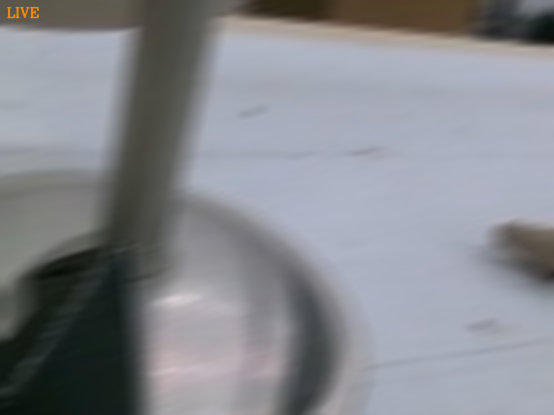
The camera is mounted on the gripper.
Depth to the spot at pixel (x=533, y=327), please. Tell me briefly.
11.3 inches.

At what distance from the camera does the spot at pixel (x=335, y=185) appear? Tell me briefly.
About 13.3 inches.

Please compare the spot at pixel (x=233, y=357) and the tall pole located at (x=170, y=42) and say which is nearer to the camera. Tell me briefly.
Going with the tall pole located at (x=170, y=42).

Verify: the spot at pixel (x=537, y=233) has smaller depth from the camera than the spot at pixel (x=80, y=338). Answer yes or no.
no

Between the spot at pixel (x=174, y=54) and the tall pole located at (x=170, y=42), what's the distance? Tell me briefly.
Just about 0.1 inches.

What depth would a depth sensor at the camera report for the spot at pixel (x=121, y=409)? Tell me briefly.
3.9 inches from the camera.

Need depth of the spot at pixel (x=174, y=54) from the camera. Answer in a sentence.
I'd say 7.6 inches.

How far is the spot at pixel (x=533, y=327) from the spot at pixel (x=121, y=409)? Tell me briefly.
8.7 inches or so.

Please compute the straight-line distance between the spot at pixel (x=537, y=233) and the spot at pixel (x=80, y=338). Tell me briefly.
approx 10.3 inches

